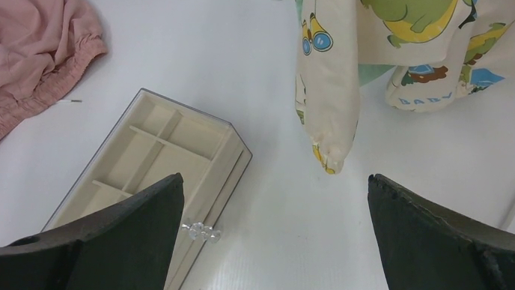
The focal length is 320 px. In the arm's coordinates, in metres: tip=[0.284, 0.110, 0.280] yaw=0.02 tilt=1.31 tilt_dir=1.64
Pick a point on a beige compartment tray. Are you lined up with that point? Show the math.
Beige compartment tray: pixel (168, 139)
Spot straight below the gripper: (316, 247)
Offset right in the image ~ -0.167 m
Offset up in the image ~ 0.119 m
Image right, in the arm's axes = (cos(yaw), sin(yaw)) = (cos(0.02), sin(0.02)) = (1.000, 0.020)
Image up, in the arm's axes = (-sin(yaw), cos(yaw)) = (-0.020, 1.000)
Move = offset right * image right + offset up * image up = -0.167 * (1.000, 0.020) + 0.119 * (-0.020, 1.000) = (-0.169, 0.116) m
New position = tip + move = (0.284, 0.110) + (-0.169, 0.116) = (0.115, 0.226) m
Distance to move = sqrt((-0.169)**2 + 0.116**2) = 0.205 m
Lined up (within 0.02 m)? 0.205 >= 0.02, so no
